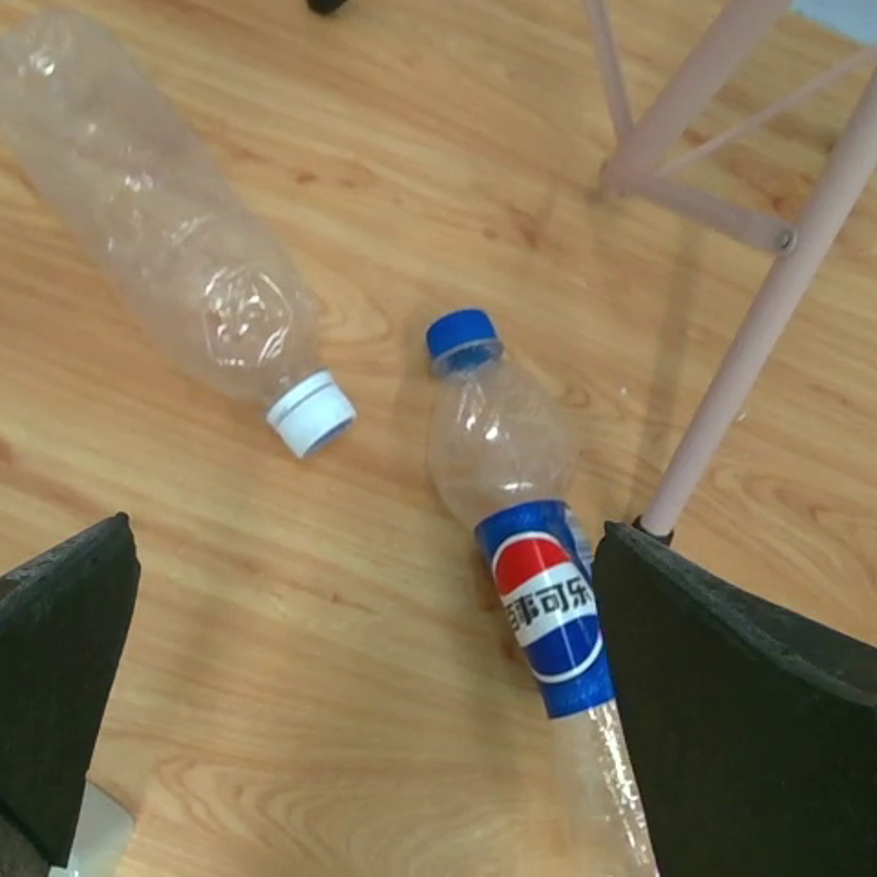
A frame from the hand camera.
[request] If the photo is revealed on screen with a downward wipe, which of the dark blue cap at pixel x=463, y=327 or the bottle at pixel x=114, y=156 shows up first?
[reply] the bottle
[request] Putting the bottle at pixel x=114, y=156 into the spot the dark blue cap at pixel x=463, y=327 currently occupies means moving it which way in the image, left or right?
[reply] right
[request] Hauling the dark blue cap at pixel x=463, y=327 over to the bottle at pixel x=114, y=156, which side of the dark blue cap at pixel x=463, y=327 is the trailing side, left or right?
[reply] right
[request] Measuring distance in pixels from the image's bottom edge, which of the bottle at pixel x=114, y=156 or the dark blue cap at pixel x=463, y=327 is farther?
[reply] the bottle
